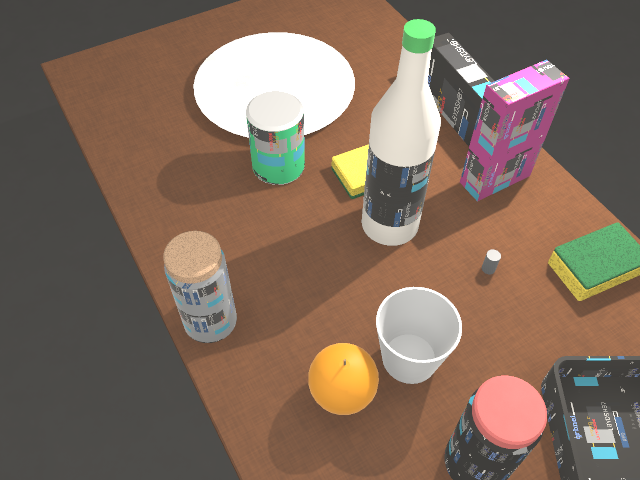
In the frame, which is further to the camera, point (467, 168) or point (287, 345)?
point (467, 168)

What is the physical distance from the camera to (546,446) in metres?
0.677

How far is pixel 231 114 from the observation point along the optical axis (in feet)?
3.137

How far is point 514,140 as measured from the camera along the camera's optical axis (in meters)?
0.801

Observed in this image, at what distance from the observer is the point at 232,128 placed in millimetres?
933

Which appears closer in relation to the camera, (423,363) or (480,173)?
(423,363)

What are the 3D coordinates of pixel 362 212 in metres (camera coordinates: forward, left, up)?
(0.835, -0.055, 0.036)

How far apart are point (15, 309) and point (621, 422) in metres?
1.377

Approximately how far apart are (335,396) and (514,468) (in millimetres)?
181

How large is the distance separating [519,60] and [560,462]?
1.732m

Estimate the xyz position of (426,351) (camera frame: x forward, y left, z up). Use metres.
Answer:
(0.736, -0.122, -0.128)

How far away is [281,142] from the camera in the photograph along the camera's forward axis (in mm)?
818

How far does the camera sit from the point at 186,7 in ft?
7.507

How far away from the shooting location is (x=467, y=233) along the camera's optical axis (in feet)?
2.758

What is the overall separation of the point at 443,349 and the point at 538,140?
31.8cm

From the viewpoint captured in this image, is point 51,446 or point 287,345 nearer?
point 287,345

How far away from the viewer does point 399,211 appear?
771 mm
